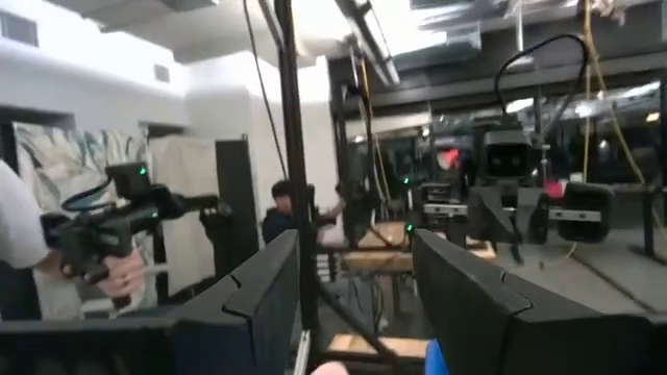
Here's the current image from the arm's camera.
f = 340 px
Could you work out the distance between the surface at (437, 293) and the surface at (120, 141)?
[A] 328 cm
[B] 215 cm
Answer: [A]
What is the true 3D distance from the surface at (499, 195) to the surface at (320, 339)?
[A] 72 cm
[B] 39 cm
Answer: [A]
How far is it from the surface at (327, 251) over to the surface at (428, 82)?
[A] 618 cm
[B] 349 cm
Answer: [B]
